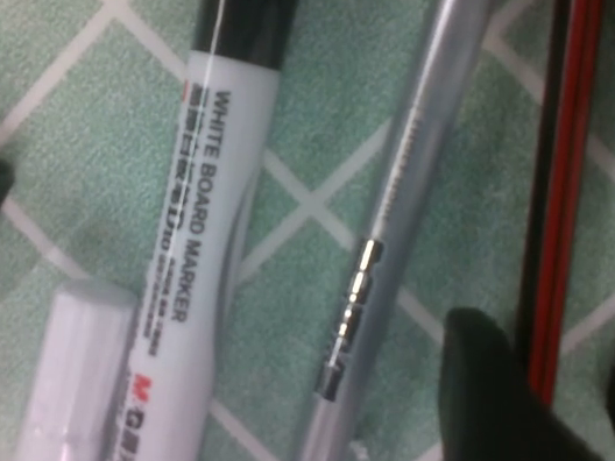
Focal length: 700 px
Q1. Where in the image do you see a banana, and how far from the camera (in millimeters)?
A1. can't see any banana

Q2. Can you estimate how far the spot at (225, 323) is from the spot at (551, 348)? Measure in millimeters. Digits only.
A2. 53

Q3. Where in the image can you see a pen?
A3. (567, 147)

